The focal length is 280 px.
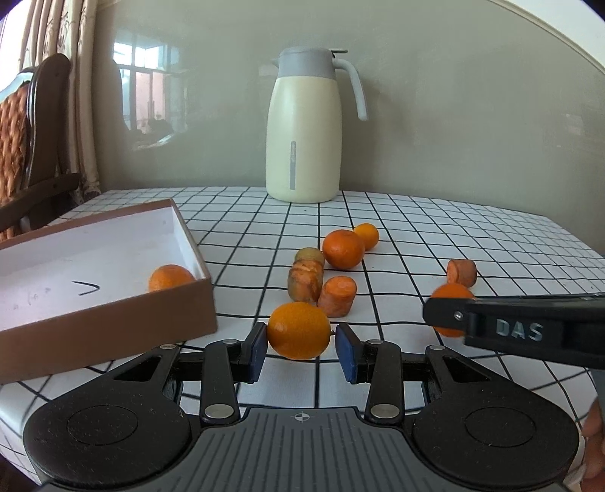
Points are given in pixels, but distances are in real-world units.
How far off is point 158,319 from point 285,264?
0.150 metres

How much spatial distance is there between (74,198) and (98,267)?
49.7cm

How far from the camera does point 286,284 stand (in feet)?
0.839

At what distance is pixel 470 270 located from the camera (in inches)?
9.45

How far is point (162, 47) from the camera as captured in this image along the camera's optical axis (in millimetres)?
450

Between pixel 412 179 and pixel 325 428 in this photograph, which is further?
pixel 412 179

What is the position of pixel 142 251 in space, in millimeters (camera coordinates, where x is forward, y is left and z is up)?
(297, 189, 11)

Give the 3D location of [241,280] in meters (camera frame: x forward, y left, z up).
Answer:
(0.261, 0.056, -0.017)

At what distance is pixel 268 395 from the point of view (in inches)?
5.94

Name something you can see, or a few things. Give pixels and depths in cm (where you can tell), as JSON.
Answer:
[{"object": "carrot chunk", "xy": [338, 295], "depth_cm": 20.8}, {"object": "brownish chunk", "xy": [305, 282], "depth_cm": 21.6}, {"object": "black arm marked DAS", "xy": [518, 329], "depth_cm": 7.9}, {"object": "box", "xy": [126, 331], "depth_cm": 15.6}, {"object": "yellow-orange fruit", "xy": [298, 330], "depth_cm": 13.7}, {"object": "small green-brown fruit", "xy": [310, 255]}]

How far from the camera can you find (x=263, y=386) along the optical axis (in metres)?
0.156

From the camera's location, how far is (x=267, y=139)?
0.449 metres

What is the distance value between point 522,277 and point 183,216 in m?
0.485

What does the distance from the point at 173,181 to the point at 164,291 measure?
533 millimetres

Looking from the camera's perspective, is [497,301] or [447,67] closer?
[497,301]

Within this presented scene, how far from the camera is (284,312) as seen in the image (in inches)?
5.69

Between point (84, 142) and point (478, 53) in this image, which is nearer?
point (478, 53)

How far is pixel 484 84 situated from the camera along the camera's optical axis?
447mm
